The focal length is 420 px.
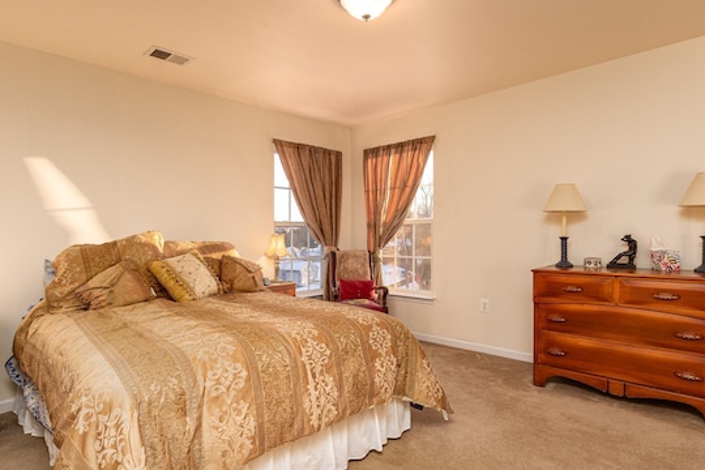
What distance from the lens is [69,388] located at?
159cm

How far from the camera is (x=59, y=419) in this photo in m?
1.51

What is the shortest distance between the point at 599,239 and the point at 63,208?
14.1 ft

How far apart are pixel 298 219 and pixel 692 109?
144 inches

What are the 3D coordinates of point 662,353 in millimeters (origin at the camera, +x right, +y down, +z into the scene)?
(2045, 781, 2807)

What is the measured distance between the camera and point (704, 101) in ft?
10.2

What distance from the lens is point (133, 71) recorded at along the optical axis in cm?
347

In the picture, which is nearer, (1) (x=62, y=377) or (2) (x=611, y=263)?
(1) (x=62, y=377)

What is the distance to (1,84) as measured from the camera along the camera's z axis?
2.92 meters

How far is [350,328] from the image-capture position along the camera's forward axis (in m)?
2.25

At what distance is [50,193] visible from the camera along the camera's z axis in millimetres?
3113

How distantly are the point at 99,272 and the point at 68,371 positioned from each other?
1.24 metres

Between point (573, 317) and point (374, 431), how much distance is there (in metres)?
1.83

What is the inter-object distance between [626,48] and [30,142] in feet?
14.7

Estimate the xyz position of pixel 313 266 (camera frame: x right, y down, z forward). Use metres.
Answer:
(-0.47, 0.39, 5.05)

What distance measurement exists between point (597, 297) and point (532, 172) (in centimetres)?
133

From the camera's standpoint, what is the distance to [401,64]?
3.43 m

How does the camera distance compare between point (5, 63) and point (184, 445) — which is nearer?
point (184, 445)

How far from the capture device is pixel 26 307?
2.99m

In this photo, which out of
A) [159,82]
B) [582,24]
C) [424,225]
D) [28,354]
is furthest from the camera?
[424,225]

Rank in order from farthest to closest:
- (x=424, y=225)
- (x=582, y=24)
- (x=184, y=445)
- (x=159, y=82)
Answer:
(x=424, y=225) → (x=159, y=82) → (x=582, y=24) → (x=184, y=445)

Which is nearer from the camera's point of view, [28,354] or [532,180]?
[28,354]

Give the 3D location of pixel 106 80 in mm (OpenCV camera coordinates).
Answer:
(-2010, -1262, 3400)
